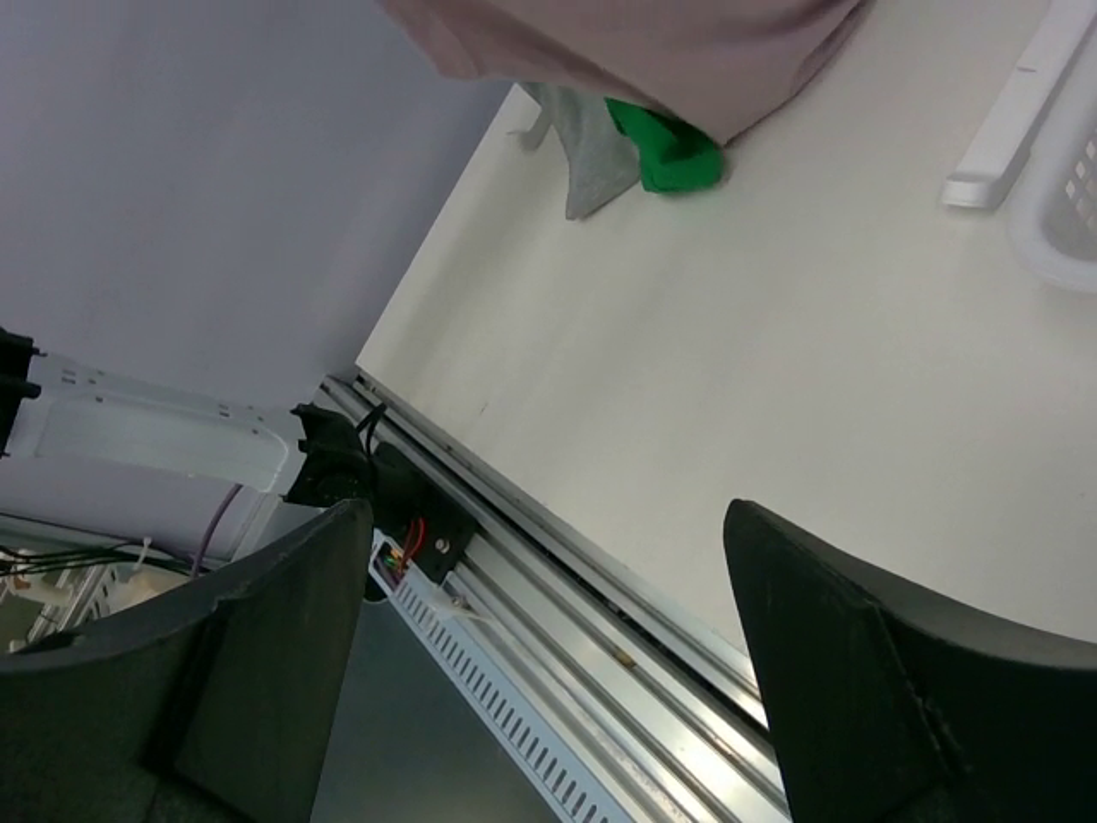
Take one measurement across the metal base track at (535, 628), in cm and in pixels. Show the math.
Actual size ≈ 16.3 cm
Edges: (476, 708), (595, 549)
Apparent size = √((595 - 476)² + (708 - 549)²) = 199 px
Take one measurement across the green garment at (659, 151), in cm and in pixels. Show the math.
Actual size ≈ 6.1 cm
Edges: (646, 188), (671, 119)
Apparent size = √((671 - 646)² + (188 - 119)²) = 73 px
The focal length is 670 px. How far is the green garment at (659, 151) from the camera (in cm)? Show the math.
Distance from the camera = focal length × actual size / apparent size = 670 × 6.1 / 73 = 56.0 cm
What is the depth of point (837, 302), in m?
0.46
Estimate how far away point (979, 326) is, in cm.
39.8
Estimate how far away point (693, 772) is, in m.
0.41
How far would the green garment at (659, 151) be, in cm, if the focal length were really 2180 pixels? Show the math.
Distance from the camera = focal length × actual size / apparent size = 2180 × 6.1 / 73 = 182.2 cm
